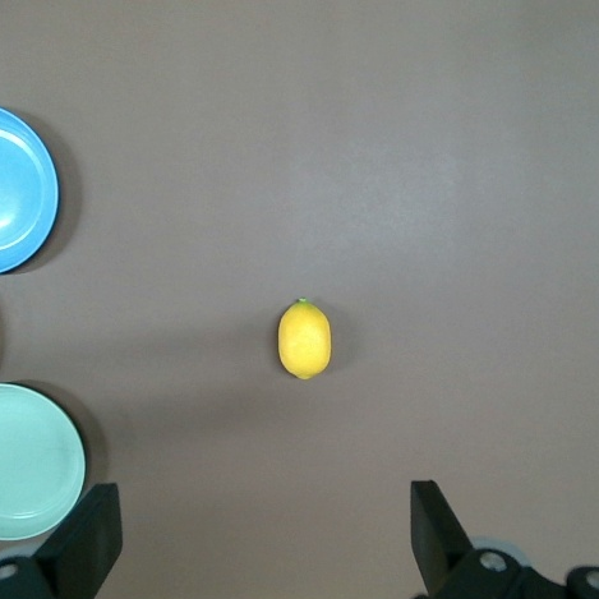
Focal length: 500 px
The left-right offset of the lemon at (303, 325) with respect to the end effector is 0.019 metres right.
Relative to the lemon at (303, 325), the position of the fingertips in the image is lower.
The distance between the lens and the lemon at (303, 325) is 0.546 metres.
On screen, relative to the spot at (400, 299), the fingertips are lower.
